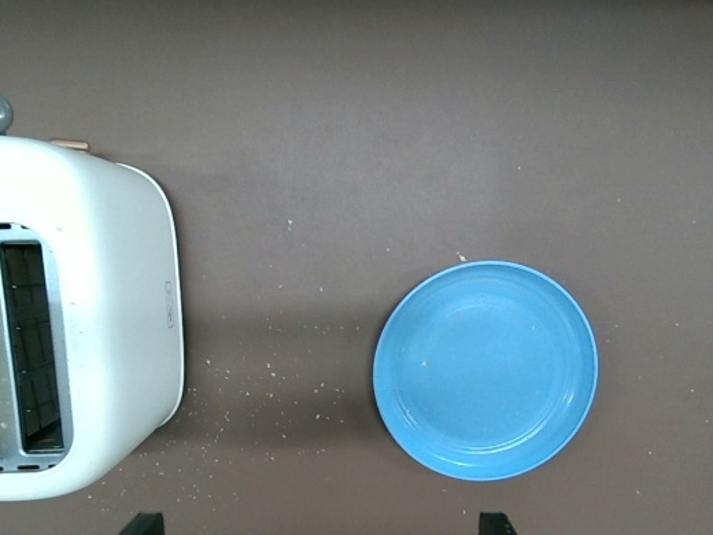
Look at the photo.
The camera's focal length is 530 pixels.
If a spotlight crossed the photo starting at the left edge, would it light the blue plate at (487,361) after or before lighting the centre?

after

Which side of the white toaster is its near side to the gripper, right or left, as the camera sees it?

right

